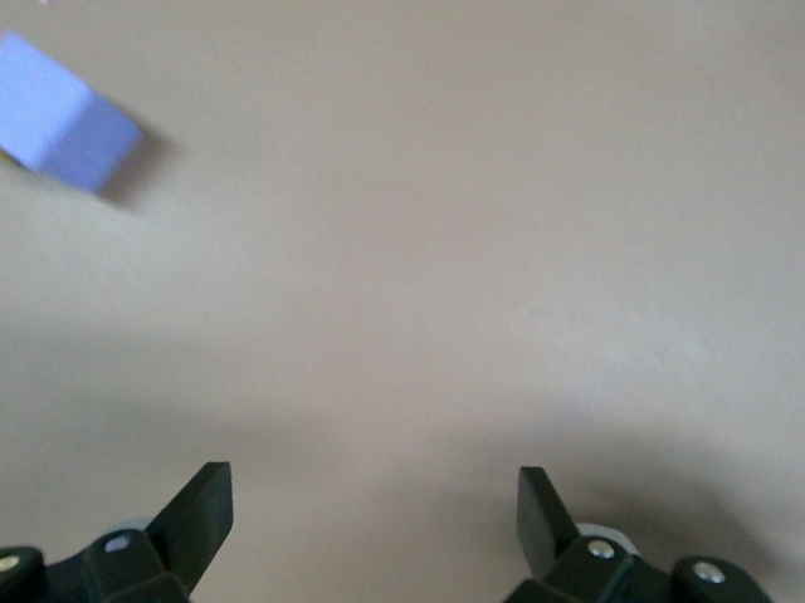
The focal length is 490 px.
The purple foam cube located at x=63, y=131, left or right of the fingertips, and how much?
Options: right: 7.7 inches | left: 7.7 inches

left: 7.7 inches

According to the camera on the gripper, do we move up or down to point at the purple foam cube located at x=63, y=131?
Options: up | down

up

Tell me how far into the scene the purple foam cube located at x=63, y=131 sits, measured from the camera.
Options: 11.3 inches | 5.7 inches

11.3 inches

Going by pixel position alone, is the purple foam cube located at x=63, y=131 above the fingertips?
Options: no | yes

yes

